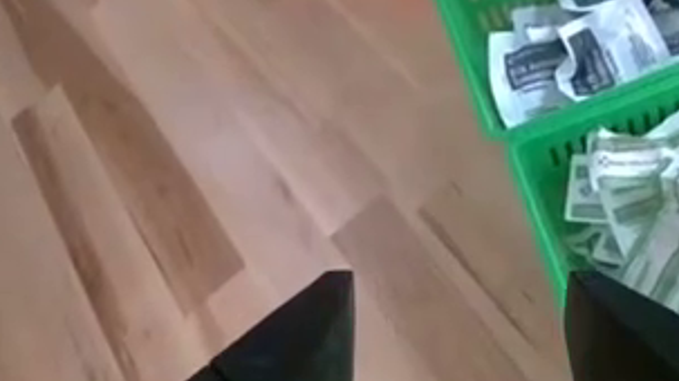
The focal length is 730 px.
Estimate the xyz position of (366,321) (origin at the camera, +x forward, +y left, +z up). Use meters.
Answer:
(0.358, -0.014, -0.064)

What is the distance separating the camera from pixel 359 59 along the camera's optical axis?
1.435ft

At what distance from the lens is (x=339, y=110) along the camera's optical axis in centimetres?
42.5

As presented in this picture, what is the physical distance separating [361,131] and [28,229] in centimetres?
22.8

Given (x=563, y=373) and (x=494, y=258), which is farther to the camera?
(x=494, y=258)

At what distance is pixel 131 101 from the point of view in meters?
0.496

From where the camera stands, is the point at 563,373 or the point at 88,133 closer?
the point at 563,373

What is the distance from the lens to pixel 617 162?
0.286 meters

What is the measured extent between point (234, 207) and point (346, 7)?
147mm

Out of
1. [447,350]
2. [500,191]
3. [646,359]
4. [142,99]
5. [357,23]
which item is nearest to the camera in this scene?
[646,359]

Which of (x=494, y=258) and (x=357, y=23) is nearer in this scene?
(x=494, y=258)

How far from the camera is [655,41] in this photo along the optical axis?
0.313 meters

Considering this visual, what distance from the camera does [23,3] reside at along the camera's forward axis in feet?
1.961

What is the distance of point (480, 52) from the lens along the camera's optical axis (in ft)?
1.188

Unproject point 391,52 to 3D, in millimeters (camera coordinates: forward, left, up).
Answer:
(430, -32, 82)

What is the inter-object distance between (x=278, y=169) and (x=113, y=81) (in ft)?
0.537

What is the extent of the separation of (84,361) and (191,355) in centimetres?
6.8

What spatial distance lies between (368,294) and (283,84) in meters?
0.154

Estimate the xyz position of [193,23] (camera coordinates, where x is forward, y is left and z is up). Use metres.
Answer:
(0.509, 0.100, 0.116)

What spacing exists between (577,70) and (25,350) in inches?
13.46

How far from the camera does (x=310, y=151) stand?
1.377ft

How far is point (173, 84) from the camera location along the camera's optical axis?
1.602 feet

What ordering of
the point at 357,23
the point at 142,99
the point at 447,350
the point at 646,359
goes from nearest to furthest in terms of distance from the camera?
the point at 646,359, the point at 447,350, the point at 357,23, the point at 142,99
